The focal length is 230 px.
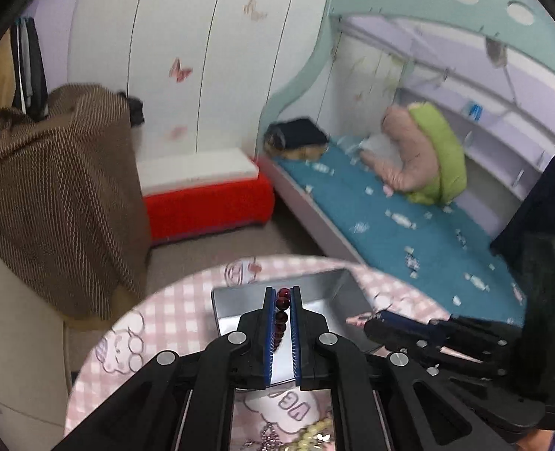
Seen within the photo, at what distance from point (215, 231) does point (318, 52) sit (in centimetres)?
124.4

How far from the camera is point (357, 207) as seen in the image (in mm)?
995

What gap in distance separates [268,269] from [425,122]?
1.35m

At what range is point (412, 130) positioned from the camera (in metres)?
1.10

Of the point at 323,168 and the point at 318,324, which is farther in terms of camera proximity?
the point at 323,168

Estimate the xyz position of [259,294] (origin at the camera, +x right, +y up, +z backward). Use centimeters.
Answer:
(-1.8, -6.6, -21.5)

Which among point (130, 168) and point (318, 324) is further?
point (130, 168)

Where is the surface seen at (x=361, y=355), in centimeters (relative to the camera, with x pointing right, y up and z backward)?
(2.8, -4.4, -6.5)

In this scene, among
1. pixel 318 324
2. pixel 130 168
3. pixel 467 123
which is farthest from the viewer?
pixel 467 123

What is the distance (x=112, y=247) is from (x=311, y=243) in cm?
109.2

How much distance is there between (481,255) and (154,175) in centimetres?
179.9

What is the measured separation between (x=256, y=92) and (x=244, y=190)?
590 mm

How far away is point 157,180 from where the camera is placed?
98.5cm

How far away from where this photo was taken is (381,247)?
80.9cm

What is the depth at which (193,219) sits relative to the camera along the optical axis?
111.1 centimetres

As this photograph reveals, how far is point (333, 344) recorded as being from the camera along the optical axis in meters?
0.07

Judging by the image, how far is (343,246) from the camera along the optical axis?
2.801 ft

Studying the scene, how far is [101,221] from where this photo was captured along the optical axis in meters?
0.46

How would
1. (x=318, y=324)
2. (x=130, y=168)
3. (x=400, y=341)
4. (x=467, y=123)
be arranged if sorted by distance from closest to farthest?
(x=318, y=324)
(x=400, y=341)
(x=130, y=168)
(x=467, y=123)

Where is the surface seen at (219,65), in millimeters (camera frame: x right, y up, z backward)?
(-308, 847, -976)

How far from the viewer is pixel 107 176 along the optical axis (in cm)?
52.4

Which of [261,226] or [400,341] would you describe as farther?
[261,226]

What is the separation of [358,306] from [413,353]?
0.11 m
